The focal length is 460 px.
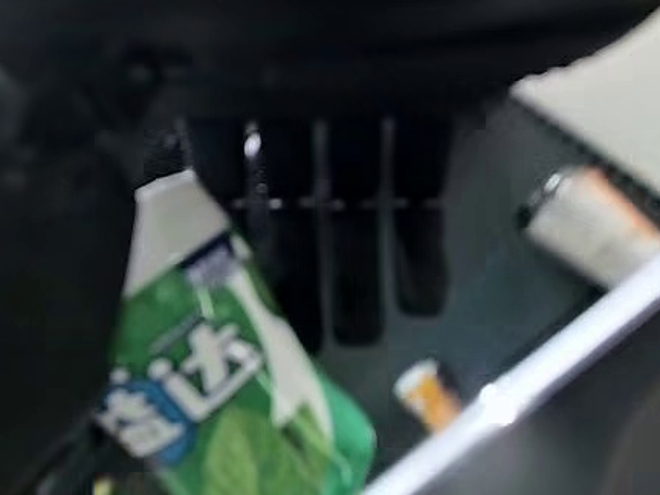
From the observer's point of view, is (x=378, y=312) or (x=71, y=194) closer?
(x=71, y=194)

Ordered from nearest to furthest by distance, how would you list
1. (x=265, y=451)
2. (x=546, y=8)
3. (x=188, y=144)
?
(x=546, y=8) < (x=265, y=451) < (x=188, y=144)

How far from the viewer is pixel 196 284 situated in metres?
0.08

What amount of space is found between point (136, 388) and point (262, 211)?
0.10 meters

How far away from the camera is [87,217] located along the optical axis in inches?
2.44

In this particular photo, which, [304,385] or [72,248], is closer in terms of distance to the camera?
[72,248]

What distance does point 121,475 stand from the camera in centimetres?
9.5

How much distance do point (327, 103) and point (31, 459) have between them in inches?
2.49

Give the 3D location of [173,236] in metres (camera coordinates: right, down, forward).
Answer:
(-0.026, -0.002, 0.077)

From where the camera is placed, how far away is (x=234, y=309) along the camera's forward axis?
8.2 cm

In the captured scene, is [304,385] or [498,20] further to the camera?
[304,385]

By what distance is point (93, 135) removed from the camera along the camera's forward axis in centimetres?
6.2

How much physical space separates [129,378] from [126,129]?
0.133 feet

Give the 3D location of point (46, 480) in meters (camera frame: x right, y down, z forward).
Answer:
(-0.043, 0.035, 0.073)

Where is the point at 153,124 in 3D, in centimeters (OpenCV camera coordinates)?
(-2.6, -1.8, 6.9)

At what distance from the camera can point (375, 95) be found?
0.06 meters

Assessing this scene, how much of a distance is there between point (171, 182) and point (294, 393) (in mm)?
44

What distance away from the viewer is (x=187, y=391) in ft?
0.27

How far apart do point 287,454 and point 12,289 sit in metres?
0.05

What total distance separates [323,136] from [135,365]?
69 mm

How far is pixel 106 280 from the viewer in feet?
0.21

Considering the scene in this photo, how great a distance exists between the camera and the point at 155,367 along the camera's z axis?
7.9 cm

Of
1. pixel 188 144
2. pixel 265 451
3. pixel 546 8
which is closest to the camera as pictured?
pixel 546 8
